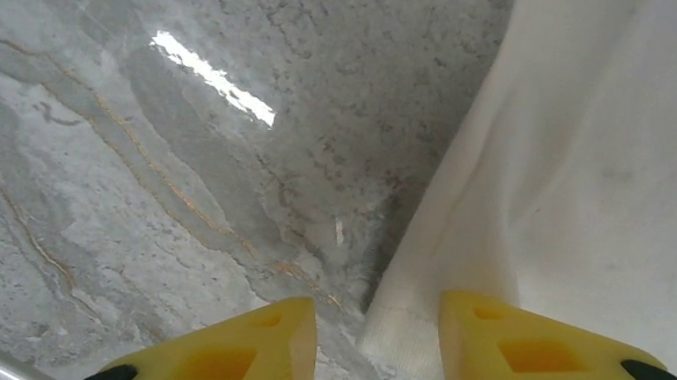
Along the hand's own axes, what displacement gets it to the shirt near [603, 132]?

Right: 1.9 inches, up: 1.3 inches, forward: 0.7 inches.

